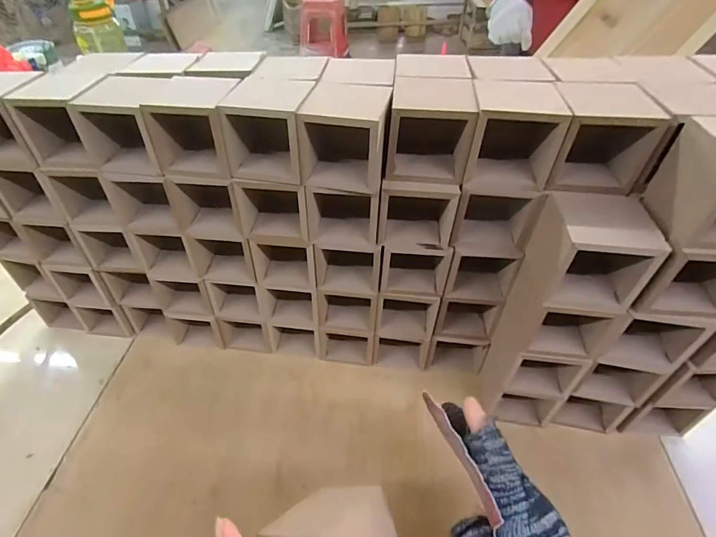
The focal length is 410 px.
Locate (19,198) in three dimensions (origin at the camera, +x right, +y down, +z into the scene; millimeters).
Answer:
(-342, -70, 391)

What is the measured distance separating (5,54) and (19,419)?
27.71 inches

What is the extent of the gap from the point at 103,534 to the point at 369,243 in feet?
1.17

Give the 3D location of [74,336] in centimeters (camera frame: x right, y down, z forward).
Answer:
(-36.9, 8.8, 50.9)

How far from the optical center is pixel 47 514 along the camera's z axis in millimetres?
365

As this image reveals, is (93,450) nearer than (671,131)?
No

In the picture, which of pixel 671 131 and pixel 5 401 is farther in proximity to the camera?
pixel 5 401

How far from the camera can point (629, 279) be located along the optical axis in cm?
31.1

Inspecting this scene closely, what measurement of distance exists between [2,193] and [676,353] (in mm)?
619

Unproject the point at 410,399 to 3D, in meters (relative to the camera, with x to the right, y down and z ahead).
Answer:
(0.056, 0.145, 0.461)

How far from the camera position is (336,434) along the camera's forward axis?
0.43 meters

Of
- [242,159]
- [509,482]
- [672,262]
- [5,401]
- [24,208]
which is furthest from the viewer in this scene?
[5,401]

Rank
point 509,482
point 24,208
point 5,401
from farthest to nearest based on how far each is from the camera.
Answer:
point 5,401 → point 24,208 → point 509,482

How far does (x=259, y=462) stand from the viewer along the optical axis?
0.41 metres

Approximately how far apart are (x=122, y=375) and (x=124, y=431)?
0.08 metres

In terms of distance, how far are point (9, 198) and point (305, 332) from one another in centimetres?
34.3

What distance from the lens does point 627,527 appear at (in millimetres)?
380

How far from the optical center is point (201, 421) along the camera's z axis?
430mm

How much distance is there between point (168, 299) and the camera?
0.46 metres

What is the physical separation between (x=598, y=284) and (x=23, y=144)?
0.49 meters

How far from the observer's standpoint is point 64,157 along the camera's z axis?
34.9 centimetres

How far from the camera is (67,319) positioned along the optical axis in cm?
52.1

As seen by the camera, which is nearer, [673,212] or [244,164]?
[673,212]
